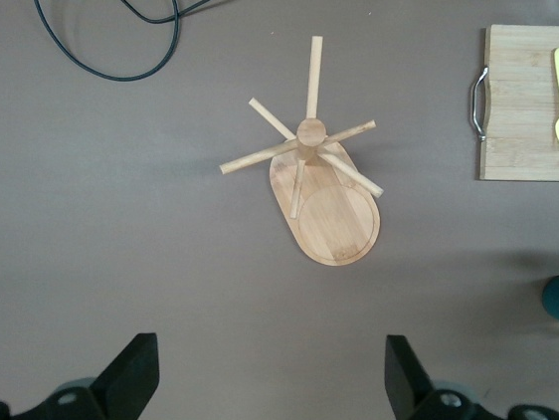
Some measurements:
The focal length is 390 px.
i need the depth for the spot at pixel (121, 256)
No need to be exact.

about 63 cm

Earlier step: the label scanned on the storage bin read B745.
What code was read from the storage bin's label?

B745

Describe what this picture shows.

A wooden peg rack with an oval base sits on a grey surface, with a dark cable at the top left, part of a wooden board with a metal handle at the right, and two black gripper fingers at the bottom.

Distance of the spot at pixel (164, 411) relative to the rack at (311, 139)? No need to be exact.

about 55 cm

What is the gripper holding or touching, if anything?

Nothing

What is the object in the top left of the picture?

It is a dark, curving cable or cord.

